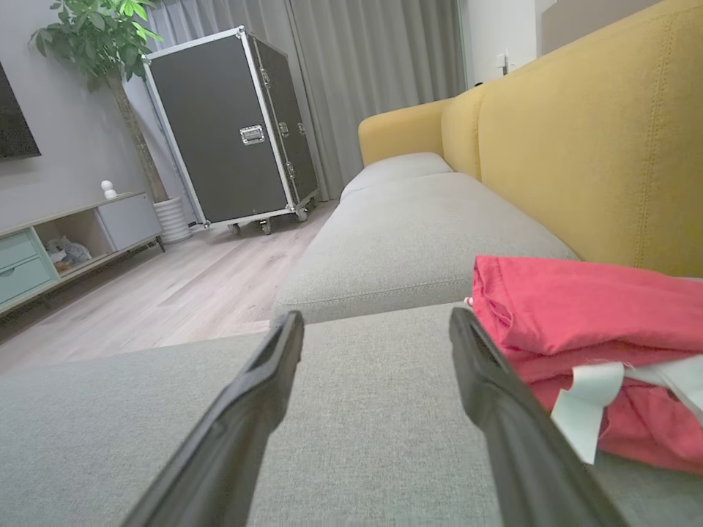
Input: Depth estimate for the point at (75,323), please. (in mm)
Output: around 1832 millimetres
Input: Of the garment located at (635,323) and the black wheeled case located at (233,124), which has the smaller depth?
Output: the garment
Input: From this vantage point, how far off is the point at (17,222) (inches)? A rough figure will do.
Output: around 90 inches
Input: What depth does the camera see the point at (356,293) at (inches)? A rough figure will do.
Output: around 24 inches
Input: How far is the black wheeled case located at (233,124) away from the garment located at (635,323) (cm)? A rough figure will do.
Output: around 272 centimetres
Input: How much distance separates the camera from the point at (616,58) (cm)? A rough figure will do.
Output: around 51 centimetres
